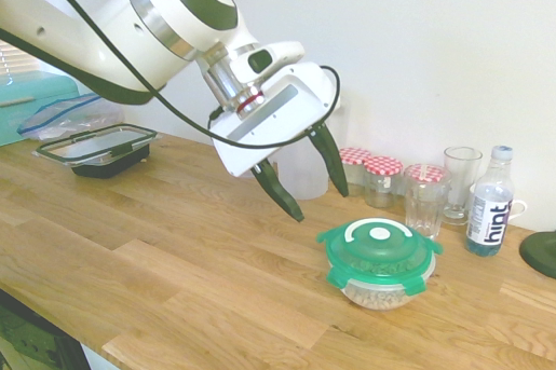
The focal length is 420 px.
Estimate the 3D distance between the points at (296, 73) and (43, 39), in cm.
24.4
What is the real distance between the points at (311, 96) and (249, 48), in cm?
10.3
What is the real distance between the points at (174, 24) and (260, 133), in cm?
16.7
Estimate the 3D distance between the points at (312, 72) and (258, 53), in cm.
6.6
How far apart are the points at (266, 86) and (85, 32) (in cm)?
19.2
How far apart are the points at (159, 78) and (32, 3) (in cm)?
12.5
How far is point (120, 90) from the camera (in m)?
0.46
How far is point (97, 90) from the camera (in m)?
0.45
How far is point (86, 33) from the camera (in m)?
0.43
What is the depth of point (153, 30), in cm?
42.4
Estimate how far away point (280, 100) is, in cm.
52.2
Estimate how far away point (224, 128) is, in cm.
57.7
